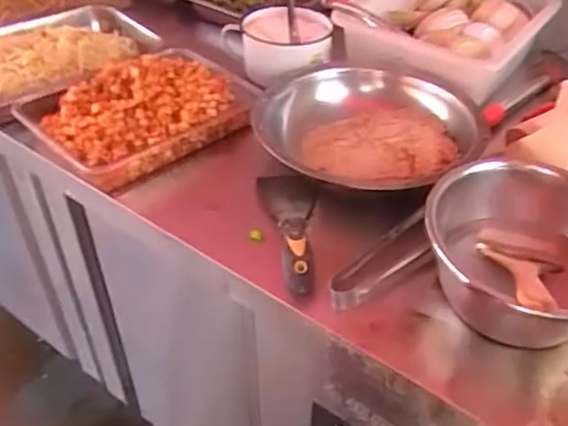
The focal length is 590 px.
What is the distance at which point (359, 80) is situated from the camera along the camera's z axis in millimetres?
870

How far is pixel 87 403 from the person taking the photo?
58.69 inches

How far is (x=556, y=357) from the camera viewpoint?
552 millimetres

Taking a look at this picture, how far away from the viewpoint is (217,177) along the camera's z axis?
77.6cm

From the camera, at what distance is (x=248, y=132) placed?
84.7 centimetres

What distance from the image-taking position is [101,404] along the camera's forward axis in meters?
1.485

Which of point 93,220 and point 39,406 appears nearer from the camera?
point 93,220

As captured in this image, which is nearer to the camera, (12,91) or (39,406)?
(12,91)

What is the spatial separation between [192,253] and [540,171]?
394 millimetres

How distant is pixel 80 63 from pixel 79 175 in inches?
8.54

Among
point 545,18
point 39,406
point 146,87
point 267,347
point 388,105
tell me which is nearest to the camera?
point 267,347

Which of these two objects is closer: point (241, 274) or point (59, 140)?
point (241, 274)

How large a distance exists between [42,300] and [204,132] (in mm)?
678

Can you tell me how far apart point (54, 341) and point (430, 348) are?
0.985 meters

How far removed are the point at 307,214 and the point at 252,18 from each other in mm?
429

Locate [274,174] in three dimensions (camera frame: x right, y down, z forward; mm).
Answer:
(-10, -49, 765)

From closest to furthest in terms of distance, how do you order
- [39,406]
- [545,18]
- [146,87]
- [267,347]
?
[267,347]
[146,87]
[545,18]
[39,406]

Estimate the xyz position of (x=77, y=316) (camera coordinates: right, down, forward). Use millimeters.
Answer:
(-362, 183, 1116)

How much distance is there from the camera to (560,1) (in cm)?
101.0

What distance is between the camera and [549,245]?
2.061ft

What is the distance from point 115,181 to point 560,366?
0.535 metres

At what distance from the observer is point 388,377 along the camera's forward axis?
1.835ft

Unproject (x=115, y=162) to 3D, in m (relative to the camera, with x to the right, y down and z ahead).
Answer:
(-0.194, -0.060, 0.727)
